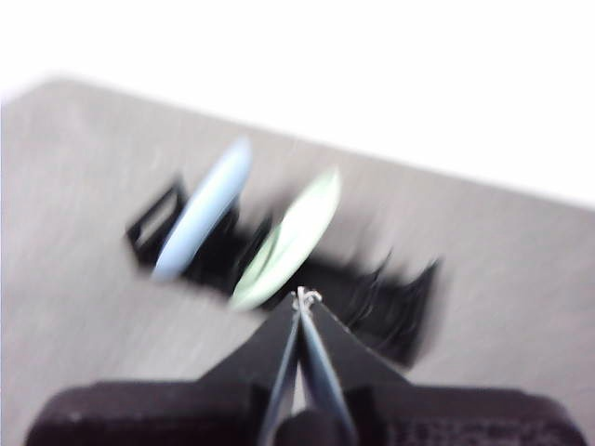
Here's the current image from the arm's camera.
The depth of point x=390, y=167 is 765 millimeters.
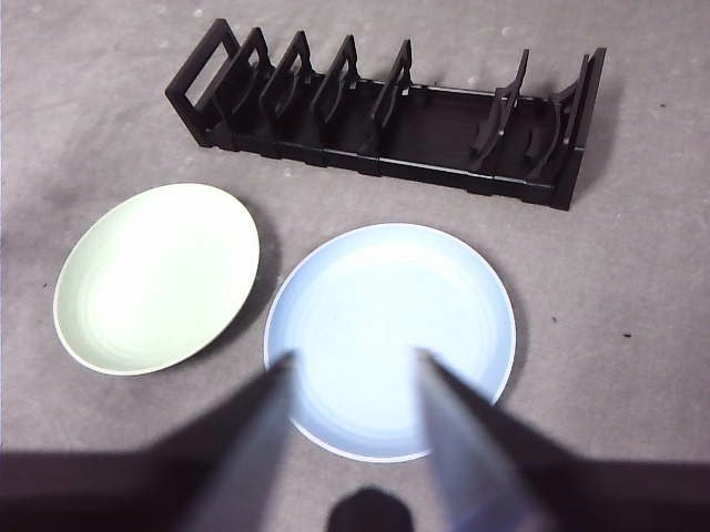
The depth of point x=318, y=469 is 377 millimeters.
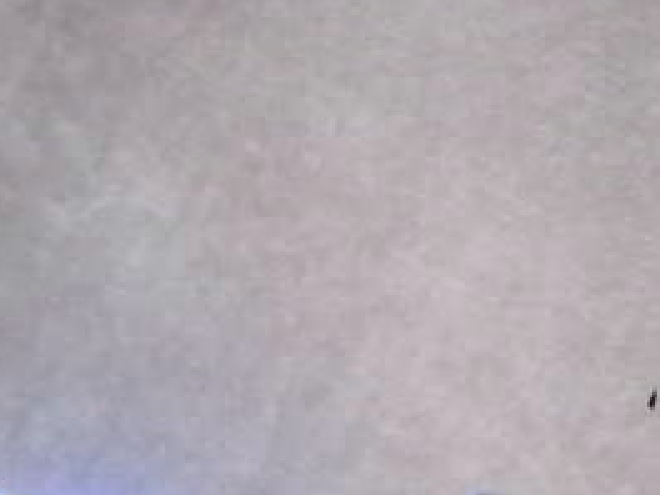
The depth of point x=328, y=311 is 379 millimeters.
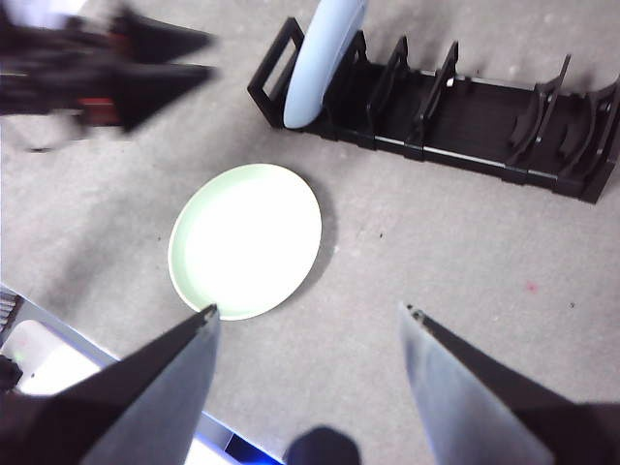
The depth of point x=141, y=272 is 577 millimeters.
